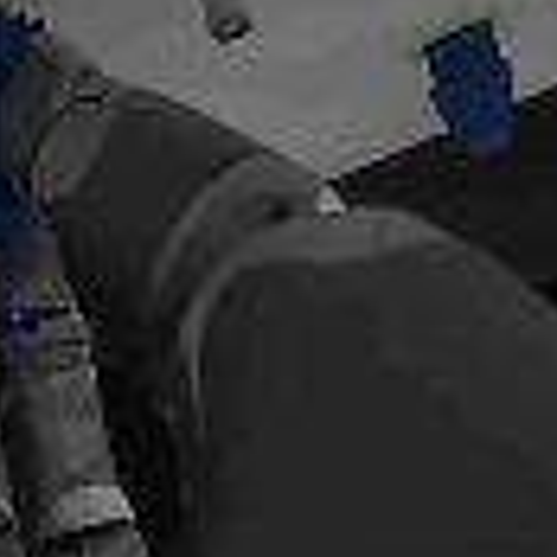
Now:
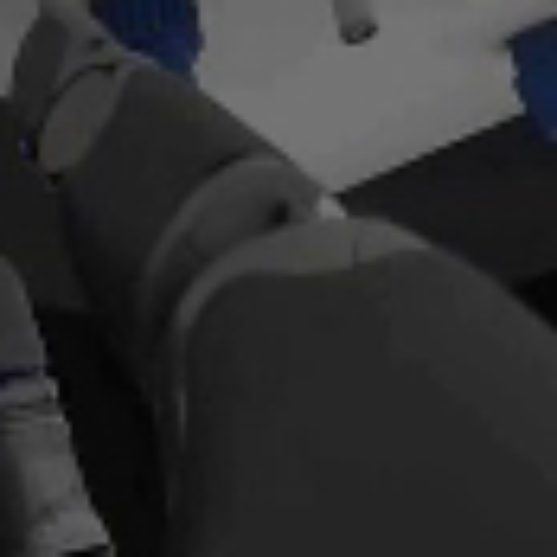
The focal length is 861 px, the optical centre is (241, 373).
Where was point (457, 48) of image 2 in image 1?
[364, 54]
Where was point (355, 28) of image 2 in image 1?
[227, 23]
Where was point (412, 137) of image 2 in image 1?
[334, 154]
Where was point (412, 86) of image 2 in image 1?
[321, 97]
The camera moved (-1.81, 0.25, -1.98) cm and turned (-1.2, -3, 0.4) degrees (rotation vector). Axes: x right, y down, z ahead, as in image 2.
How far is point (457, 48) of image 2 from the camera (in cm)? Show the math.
Match in image 1: (364, 54)
Lens distortion: too large to triangulate
Estimated depth ≈ 23.5 cm
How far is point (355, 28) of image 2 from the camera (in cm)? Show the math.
Match in image 1: (227, 23)
Lens distortion: too large to triangulate
Estimated depth ≈ 16.5 cm
